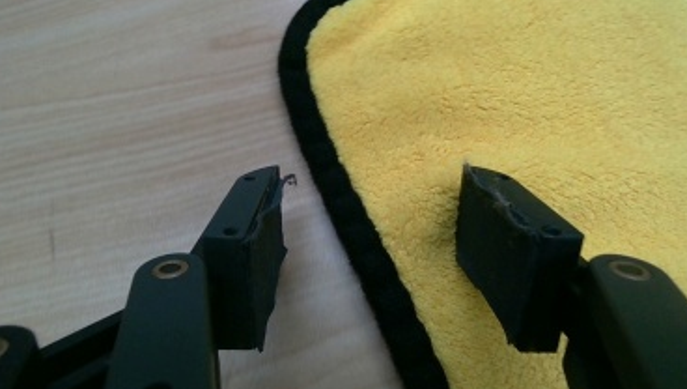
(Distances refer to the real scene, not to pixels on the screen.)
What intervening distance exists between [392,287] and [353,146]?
4.4 centimetres

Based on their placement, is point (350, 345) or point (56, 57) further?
point (56, 57)

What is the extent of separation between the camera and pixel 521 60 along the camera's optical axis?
136 mm

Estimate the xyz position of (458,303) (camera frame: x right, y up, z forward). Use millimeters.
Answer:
(30, -28, 106)

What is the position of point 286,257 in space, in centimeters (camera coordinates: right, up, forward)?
(-1.6, -1.7, 11.2)

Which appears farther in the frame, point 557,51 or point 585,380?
point 557,51

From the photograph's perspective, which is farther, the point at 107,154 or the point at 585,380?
the point at 107,154

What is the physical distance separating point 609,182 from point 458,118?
4.5cm

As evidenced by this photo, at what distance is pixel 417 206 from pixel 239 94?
0.07 m

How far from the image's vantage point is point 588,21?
14.1 cm

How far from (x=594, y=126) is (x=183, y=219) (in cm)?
12.8

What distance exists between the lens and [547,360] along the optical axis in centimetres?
8.8

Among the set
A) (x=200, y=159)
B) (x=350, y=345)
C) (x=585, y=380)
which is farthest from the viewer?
(x=200, y=159)

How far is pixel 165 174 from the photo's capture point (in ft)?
0.40

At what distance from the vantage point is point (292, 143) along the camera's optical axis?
126 mm

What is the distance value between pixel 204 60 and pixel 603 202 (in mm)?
129

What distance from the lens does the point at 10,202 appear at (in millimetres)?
120

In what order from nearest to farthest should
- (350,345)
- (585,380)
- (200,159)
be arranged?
(585,380), (350,345), (200,159)

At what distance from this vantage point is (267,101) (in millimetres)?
132

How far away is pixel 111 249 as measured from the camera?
0.11 meters

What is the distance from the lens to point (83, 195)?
0.12 m

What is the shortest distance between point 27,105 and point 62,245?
0.184 ft

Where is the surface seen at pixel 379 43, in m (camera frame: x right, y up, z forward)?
(0.012, 0.052, 0.140)
